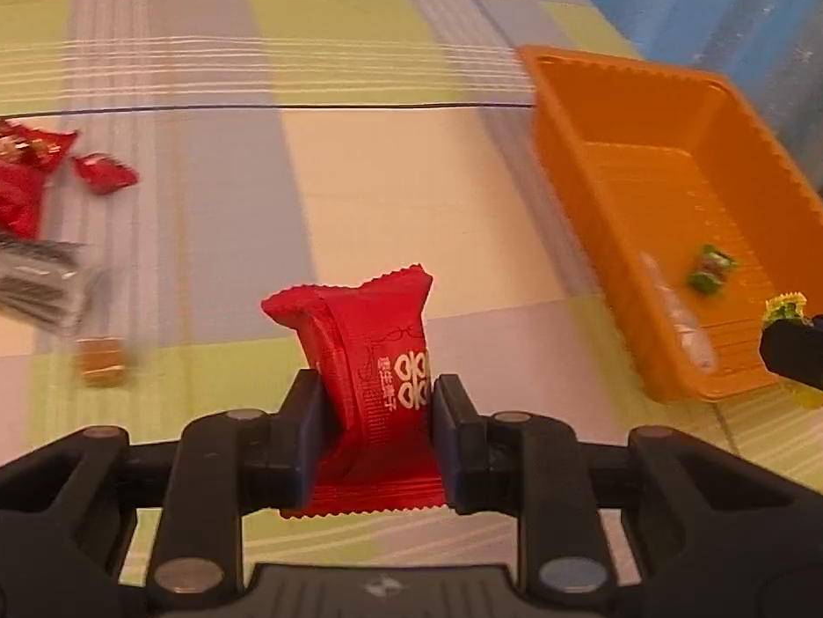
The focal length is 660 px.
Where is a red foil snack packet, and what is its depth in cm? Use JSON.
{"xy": [369, 375], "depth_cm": 14.7}
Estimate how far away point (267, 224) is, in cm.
37.2
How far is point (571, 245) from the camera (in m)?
0.418
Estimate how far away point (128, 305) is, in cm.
31.5
